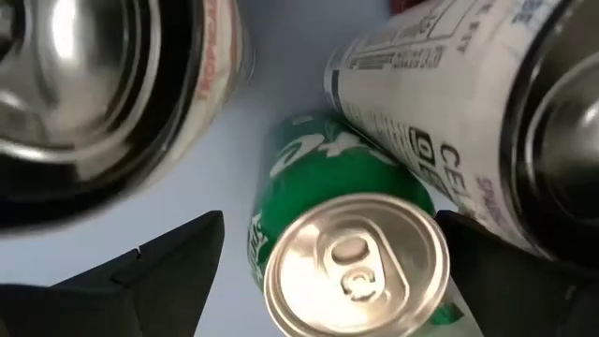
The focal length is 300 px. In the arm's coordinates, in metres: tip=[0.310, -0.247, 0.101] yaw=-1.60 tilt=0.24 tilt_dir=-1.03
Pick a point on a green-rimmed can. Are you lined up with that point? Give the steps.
Green-rimmed can: pixel (348, 254)
Spot straight below the gripper: (330, 223)
Offset right in the picture ~ -0.002 m
Offset up in the picture ~ 0.001 m
Picture right, in the arm's axes = (cos(yaw), sin(yaw)) = (cos(-1.60), sin(-1.60)) = (-0.029, -1.000)
Picture up, in the arm's axes = (-sin(yaw), cos(yaw)) = (1.000, -0.029)
Move = offset right * picture right + offset up * picture up = -0.002 * (-0.029, -1.000) + 0.001 * (1.000, -0.029) = (0.001, 0.002) m
New position = tip + move = (0.310, -0.247) + (0.001, 0.002) = (0.311, -0.245) m
Length of the move = sqrt(0.001**2 + 0.002**2) = 0.002 m
Lined up (within 0.02 m)? 0.002 < 0.02, so yes
